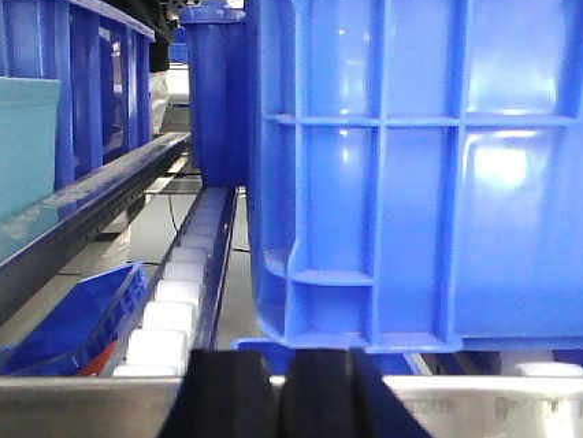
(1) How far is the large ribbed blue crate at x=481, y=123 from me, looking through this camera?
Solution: 0.230 m.
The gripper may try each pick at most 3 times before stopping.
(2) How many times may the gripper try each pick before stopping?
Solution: It may try each pick at most 3 times.
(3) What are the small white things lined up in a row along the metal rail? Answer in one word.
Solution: Rollers
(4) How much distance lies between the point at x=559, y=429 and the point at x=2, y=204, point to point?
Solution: 0.317 m.
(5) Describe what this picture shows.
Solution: Large blue plastic crates stand on metal rails with a row of white rollers, with a teal container at the left and the dark tips of a gripper at the bottom.
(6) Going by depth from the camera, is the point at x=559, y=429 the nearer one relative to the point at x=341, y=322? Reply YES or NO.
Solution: YES.
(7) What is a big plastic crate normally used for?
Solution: Storing and carrying goods
